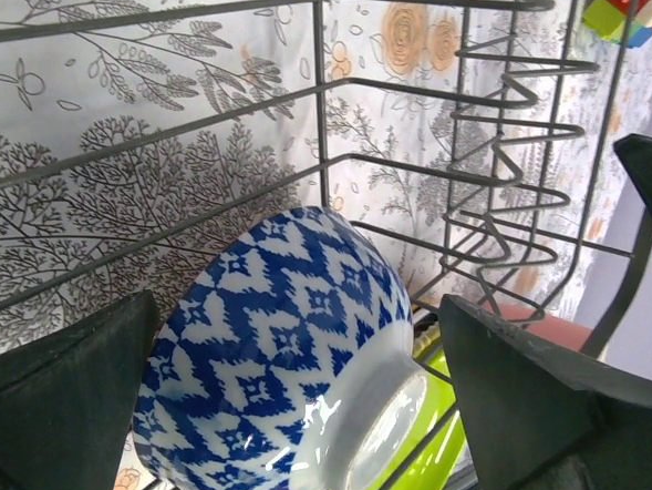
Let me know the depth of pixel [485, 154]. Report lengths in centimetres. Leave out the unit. 36.1
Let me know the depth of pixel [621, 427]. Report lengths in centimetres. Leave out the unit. 6.5
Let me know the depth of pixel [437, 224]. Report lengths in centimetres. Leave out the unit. 33.6
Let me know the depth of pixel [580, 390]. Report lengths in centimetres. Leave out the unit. 7.5
